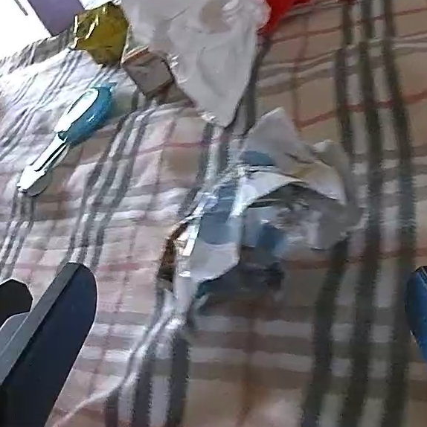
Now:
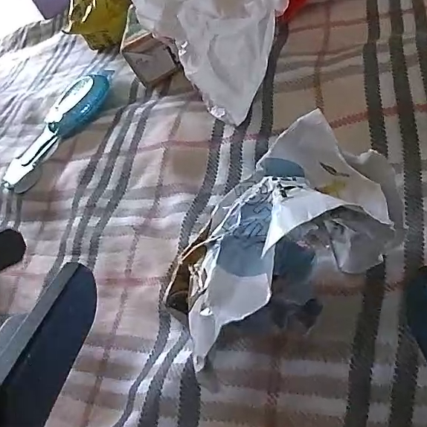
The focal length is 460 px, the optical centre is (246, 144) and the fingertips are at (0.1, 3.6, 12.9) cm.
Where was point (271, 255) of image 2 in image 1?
[237, 225]
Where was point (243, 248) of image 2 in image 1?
[218, 222]
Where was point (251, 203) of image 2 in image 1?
[226, 186]
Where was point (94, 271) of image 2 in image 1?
[98, 264]
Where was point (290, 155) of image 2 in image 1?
[262, 147]
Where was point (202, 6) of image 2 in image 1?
[190, 22]
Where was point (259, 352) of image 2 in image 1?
[237, 316]
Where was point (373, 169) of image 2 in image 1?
[330, 156]
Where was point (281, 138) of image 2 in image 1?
[252, 133]
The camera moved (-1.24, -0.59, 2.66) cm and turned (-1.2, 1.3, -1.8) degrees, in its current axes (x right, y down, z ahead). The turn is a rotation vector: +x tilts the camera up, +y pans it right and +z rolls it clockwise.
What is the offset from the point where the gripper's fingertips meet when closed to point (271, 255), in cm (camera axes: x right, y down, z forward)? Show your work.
Match in image 1: (237, 225)
Lens distortion: small
With the camera's turn undone = (237, 225) rotated by (1.2, -1.3, 1.8) degrees = (224, 215)
Parallax in x = 224 - 271 = -47 px
Pixels from centre = 224 - 246 = -22 px
Depth = (focal length * move right - pixels from centre * move ahead) / parallax = (460 * (-1.24) - (-22) * 2.66) / (-47) = (-570.4 - (-58.52)) / (-47) = -511.88 / (-47) = 10.9 cm
Right of the camera = (x - centre x) * depth / focal length = (271 - 246) * 10.9 / 460 = 0.6 cm
Down from the camera = (y - centre y) * depth / focal length = (255 - 144) * 10.9 / 460 = 2.6 cm
From the fingertips = (right, down, depth) - fingertips = (0.6, 2.6, 10.9) - (0.1, 3.6, 12.9) = (0.5, -1.0, -2.0) cm
Between the fingers? maybe
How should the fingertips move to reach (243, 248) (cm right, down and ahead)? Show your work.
Match in image 1: (218, 222)
Lens distortion: small
With the camera's turn undone = (218, 222) rotated by (1.2, -1.3, 1.8) degrees = (205, 211)
Parallax in x = 205 - 243 = -38 px
Pixels from centre = 205 - 246 = -41 px
Depth = (focal length * move right - pixels from centre * move ahead) / parallax = (460 * (-1.24) - (-41) * 2.66) / (-38) = (-570.4 - (-109.06)) / (-38) = -461.34 / (-38) = 12.1 cm
Right of the camera = (x - centre x) * depth / focal length = (243 - 246) * 12.1 / 460 = -0.1 cm
Down from the camera = (y - centre y) * depth / focal length = (248 - 144) * 12.1 / 460 = 2.7 cm
From the fingertips = (right, down, depth) - fingertips = (-0.1, 2.7, 12.1) - (0.1, 3.6, 12.9) = (-0.2, -0.9, -0.8) cm
Between the fingers? maybe
